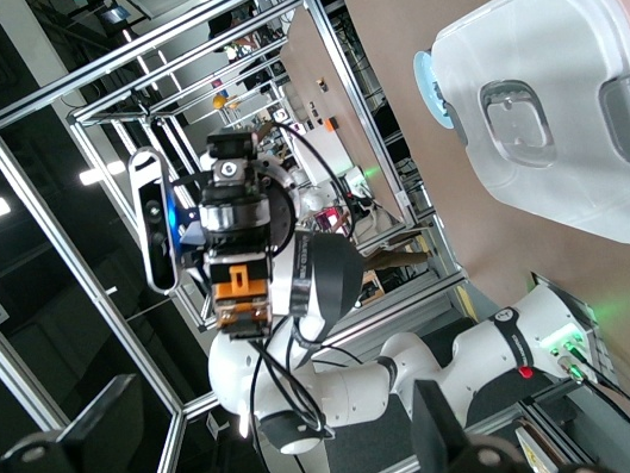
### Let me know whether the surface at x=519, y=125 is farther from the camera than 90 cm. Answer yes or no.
no

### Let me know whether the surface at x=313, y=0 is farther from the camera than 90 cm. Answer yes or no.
yes

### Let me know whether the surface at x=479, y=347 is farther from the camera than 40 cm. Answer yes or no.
yes

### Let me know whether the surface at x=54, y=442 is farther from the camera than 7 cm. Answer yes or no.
yes

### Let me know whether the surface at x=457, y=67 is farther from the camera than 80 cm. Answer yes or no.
no

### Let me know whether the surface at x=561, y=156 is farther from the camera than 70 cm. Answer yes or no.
no

